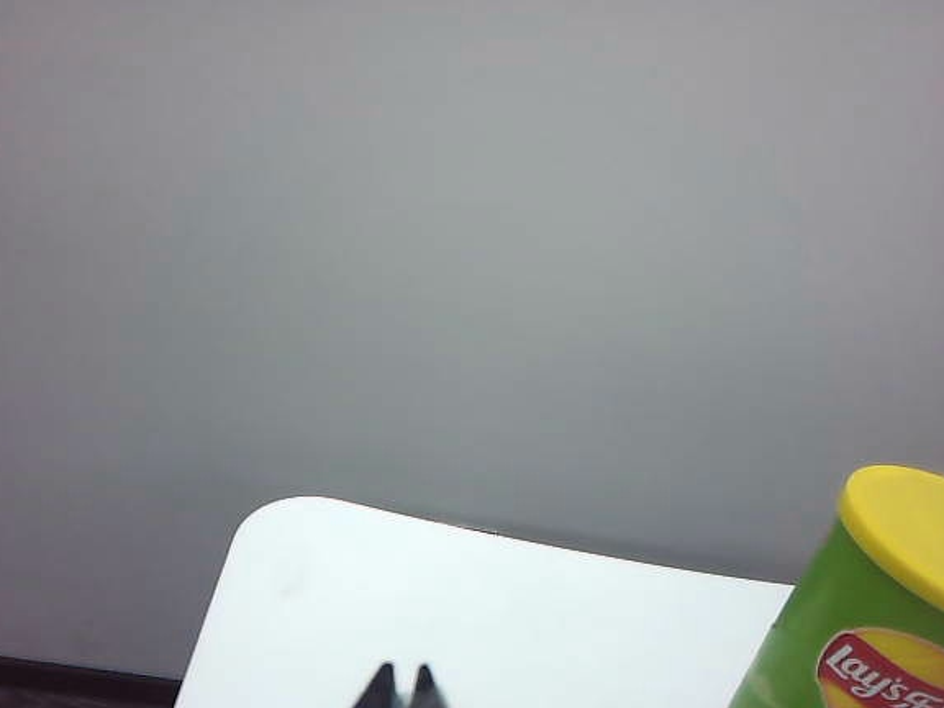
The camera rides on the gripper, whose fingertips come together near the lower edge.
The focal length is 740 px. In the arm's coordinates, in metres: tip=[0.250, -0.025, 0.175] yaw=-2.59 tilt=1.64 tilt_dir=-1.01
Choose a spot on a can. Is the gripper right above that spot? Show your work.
Can: pixel (862, 658)
Where the gripper would land: below the picture
Gap right in the picture ~ 0.137 m
Gap up in the picture ~ 0.101 m
Picture right, in the arm's axes = (cos(yaw), sin(yaw)) = (cos(-2.59), sin(-2.59)) = (-0.852, -0.524)
Picture up, in the arm's axes = (-sin(yaw), cos(yaw)) = (0.524, -0.852)
Move = gap right * picture right + gap up * picture up = 0.137 * (-0.852, -0.524) + 0.101 * (0.524, -0.852) = (-0.064, -0.158) m
New position = tip + move = (0.250, -0.025) + (-0.064, -0.158) = (0.186, -0.183) m
Distance to move = sqrt((-0.064)**2 + (-0.158)**2) = 0.170 m
Lined up (within 0.02 m)? 0.170 >= 0.02, so no
